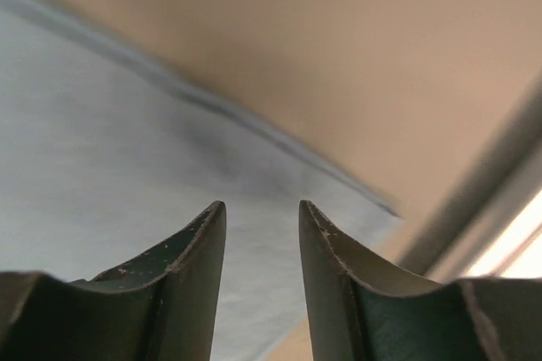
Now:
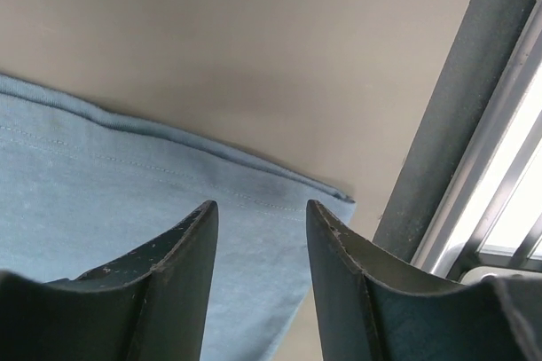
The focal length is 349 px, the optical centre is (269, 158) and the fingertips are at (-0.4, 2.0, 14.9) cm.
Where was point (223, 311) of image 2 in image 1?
[236, 302]
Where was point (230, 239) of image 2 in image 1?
[265, 232]
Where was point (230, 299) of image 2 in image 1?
[246, 291]
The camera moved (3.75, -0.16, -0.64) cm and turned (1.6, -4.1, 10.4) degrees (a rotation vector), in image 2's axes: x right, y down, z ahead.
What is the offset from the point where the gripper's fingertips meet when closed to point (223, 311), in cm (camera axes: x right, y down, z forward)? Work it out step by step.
Same point in image 1: (236, 302)
Lens distortion: small
Corrected for the turn = (236, 302) rotated by (-1.6, 4.1, -10.4) degrees = (288, 315)
Parallax in x = 288 − 223 = 65 px
Pixels from centre = 288 − 269 = 19 px
Depth = (focal length × move right − pixels from centre × move ahead) ÷ parallax = (349 × 3.75 − 19 × (-0.64)) ÷ 65 = (1308.75 − (-12.16)) ÷ 65 = 1320.91 ÷ 65 = 20.3 cm
Right of the camera = (x − centre x) × depth ÷ focal length = (223 − 269) × 20.3 ÷ 349 = -2.7 cm
Down from the camera = (y − centre y) × depth ÷ focal length = (311 − 158) × 20.3 ÷ 349 = 8.9 cm
From the fingertips = (right, down, depth) − fingertips = (-2.7, 8.9, 20.3) − (-0.4, 2.0, 14.9) = (-2.3, 6.9, 5.4) cm
Would the fingertips close on that exact spot? no
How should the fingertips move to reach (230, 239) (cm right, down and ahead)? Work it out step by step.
Same point in image 1: (265, 232)
Lens distortion: small
Corrected for the turn = (265, 232) rotated by (-1.6, 4.1, -10.4) degrees = (304, 240)
Parallax in x = 304 − 230 = 74 px
Pixels from centre = 304 − 269 = 35 px
Depth = (focal length × move right − pixels from centre × move ahead) ÷ parallax = (349 × 3.75 − 35 × (-0.64)) ÷ 74 = (1308.75 − (-22.4)) ÷ 74 = 1331.15 ÷ 74 = 18.0 cm
Right of the camera = (x − centre x) × depth ÷ focal length = (230 − 269) × 18.0 ÷ 349 = -2.0 cm
Down from the camera = (y − centre y) × depth ÷ focal length = (239 − 158) × 18.0 ÷ 349 = 4.2 cm
From the fingertips = (right, down, depth) − fingertips = (-2.0, 4.2, 18.0) − (-0.4, 2.0, 14.9) = (-1.6, 2.2, 3.1) cm
Would the fingertips close on that exact spot? no
